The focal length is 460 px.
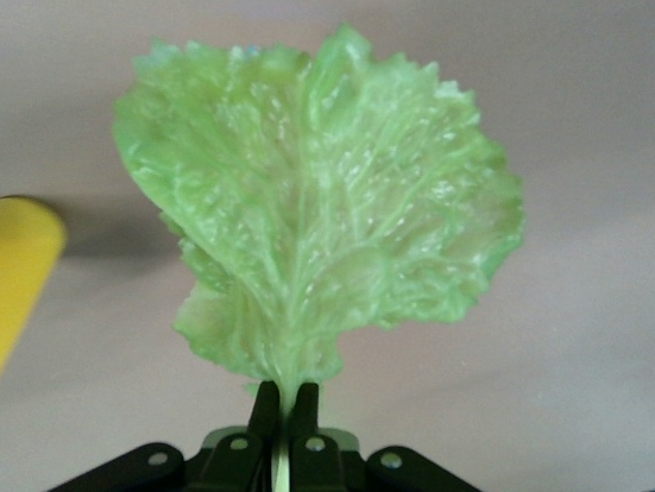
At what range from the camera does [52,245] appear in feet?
0.860

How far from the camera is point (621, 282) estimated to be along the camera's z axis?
1.276 ft

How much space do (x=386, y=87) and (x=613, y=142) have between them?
257 mm

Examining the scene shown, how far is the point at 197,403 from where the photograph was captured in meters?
0.417

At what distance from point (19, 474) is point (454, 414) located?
1.455 ft

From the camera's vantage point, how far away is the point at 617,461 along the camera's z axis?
610 mm

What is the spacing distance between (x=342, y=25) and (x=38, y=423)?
41.8 centimetres

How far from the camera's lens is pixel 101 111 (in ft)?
0.808

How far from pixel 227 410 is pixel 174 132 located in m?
0.370

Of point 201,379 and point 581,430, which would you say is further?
point 581,430

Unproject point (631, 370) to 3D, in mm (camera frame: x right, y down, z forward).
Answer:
(315, 129, 477)

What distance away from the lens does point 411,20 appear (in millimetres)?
240

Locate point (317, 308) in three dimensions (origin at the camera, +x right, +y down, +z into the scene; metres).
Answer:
(-0.003, 0.017, 0.124)

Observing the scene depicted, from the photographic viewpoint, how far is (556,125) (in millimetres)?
290

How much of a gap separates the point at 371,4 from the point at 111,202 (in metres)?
0.190

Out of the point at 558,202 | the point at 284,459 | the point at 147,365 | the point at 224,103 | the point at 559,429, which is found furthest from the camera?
the point at 559,429

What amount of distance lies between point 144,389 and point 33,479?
0.191m

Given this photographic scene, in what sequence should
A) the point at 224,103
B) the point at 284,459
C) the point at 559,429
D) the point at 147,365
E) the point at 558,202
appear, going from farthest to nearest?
the point at 559,429
the point at 147,365
the point at 558,202
the point at 284,459
the point at 224,103

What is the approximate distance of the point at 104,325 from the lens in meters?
0.342

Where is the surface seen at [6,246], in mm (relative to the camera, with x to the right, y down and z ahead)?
(-166, 0, 233)

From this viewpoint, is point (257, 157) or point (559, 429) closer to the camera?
point (257, 157)

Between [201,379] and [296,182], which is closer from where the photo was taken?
[296,182]

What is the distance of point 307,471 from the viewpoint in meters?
0.106
